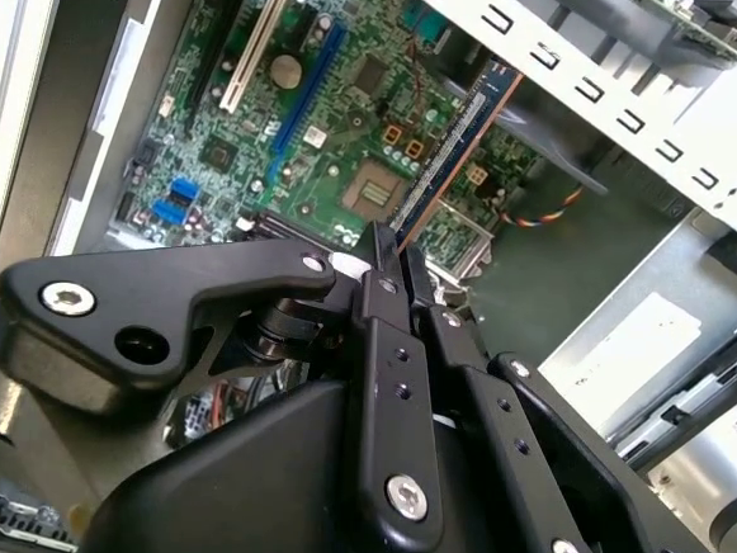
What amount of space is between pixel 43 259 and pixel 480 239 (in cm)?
32.7

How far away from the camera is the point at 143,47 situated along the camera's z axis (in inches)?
7.12

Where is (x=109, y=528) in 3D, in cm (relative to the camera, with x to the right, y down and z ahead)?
(-2.7, 2.6, 5.1)

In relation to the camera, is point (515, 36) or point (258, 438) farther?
point (515, 36)

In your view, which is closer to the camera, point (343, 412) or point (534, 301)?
point (343, 412)

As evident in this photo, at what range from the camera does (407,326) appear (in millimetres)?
110

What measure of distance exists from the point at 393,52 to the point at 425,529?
315 millimetres

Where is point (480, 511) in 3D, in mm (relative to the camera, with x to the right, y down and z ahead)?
(17, 36, 76)

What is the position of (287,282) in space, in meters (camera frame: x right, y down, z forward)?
(-0.016, 0.001, 0.098)

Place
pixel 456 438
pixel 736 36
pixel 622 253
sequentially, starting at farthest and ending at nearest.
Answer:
pixel 736 36 > pixel 622 253 > pixel 456 438

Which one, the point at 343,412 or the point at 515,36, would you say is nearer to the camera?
the point at 343,412

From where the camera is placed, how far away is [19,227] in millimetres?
205

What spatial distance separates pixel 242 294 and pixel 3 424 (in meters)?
0.040

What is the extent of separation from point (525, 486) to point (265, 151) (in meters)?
0.314

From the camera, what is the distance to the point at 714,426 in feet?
1.607

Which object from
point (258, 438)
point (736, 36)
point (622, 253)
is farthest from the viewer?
point (736, 36)

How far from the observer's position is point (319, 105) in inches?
13.25

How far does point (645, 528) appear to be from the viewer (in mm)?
81

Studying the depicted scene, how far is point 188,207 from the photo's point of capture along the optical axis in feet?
1.201

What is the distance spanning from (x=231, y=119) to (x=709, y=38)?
0.284m

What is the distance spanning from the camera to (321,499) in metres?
0.065

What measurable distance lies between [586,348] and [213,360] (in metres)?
0.225

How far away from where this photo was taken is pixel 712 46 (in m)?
0.279
